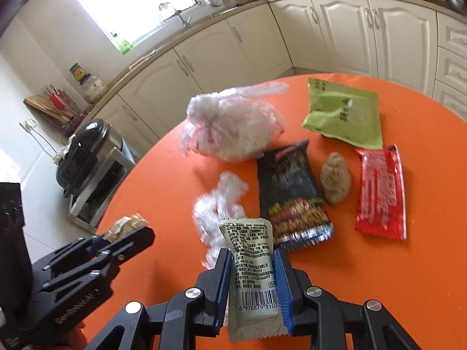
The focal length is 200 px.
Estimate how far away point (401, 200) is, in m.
0.114
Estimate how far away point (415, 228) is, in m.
0.104
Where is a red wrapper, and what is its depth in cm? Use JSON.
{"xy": [381, 193], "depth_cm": 12.1}
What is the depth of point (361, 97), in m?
0.159
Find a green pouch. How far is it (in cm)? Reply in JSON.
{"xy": [345, 115], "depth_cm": 15.5}
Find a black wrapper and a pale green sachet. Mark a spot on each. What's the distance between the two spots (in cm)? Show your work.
Black wrapper: at (292, 193), depth ≈ 14.9 cm
Pale green sachet: at (251, 245), depth ≈ 11.4 cm
Offset in the image plane ≈ 4.4 cm
Depth offset = 14.9 - 11.4 = 3.5 cm
Total distance = sqrt(offset in the image plane^2 + depth offset^2) = sqrt(4.4^2 + 3.5^2) = 5.6 cm
